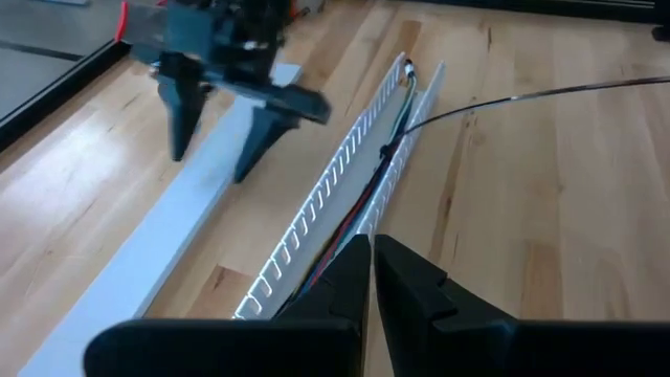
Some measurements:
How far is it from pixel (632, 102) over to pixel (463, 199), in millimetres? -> 254
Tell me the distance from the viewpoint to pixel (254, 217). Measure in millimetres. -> 310
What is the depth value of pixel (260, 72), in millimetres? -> 292
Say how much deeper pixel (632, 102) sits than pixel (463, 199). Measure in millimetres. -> 70
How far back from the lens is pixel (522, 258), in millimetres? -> 272
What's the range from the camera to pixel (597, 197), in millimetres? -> 303
